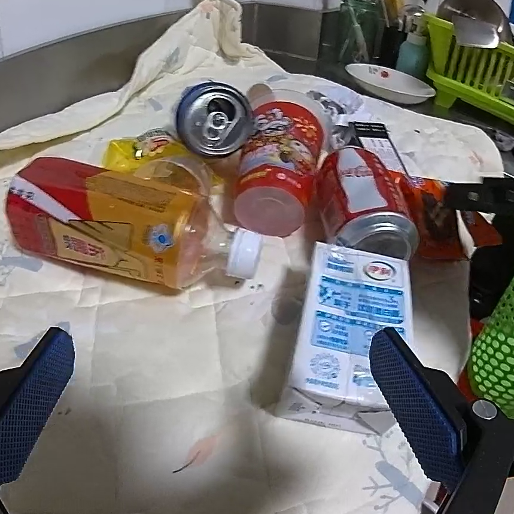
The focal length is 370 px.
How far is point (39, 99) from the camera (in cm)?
42.2
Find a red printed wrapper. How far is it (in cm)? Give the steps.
Position in the image: (280, 155)
Endpoints: (245, 144), (317, 161)
Apparent size = √((317 − 245)² + (161 − 144)²) = 74 px
Physical size ≈ 6.1 cm
Depth = focal length × physical size / apparent size = 370 × 6.1 / 74 = 30.5 cm
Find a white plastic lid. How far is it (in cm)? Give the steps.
Position in the image: (248, 244)
Endpoints: (239, 278), (249, 230)
Apparent size = √((249 − 239)² + (278 − 230)²) = 49 px
Physical size ≈ 3.1 cm
Depth = focal length × physical size / apparent size = 370 × 3.1 / 49 = 23.4 cm
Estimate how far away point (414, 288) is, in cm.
25.8
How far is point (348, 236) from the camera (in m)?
0.232
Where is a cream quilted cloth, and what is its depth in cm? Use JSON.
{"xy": [161, 495], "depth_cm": 14.6}
